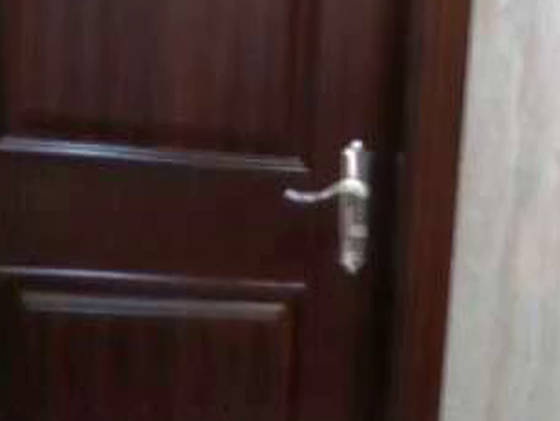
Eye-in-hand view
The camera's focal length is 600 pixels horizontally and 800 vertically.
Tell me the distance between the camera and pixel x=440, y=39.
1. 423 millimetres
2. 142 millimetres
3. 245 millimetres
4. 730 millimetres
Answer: 4.
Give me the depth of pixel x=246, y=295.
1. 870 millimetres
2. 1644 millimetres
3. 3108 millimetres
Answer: 1.
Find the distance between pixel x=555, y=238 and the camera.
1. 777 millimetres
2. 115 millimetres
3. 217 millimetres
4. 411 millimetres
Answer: 1.
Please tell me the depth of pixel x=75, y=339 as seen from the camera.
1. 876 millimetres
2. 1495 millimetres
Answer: 1.
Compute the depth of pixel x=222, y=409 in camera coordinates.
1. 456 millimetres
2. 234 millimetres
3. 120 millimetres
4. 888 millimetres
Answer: 4.
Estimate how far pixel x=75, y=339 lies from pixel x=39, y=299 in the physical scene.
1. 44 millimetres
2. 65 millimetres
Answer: 2.
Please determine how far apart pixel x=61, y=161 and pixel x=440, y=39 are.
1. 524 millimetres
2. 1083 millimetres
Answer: 1.
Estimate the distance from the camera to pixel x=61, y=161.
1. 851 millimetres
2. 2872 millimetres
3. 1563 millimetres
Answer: 1.
